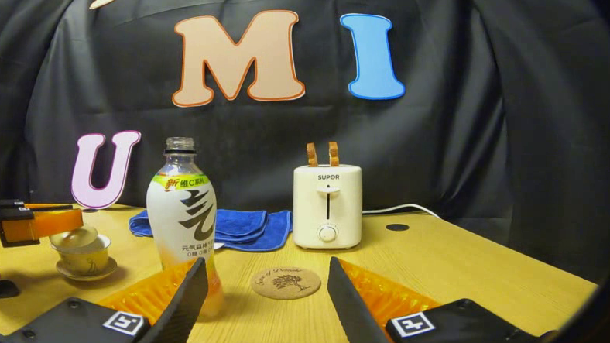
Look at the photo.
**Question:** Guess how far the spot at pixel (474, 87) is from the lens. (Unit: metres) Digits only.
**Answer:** 0.583

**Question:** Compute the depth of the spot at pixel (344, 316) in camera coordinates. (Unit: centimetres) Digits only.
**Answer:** 10.8

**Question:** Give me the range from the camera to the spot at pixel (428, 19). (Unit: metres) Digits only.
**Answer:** 0.598

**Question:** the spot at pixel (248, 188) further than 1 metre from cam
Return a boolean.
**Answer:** false

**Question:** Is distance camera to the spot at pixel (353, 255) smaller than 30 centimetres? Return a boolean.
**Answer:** false

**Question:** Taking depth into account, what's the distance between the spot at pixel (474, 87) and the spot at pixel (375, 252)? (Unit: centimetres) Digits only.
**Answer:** 60.1

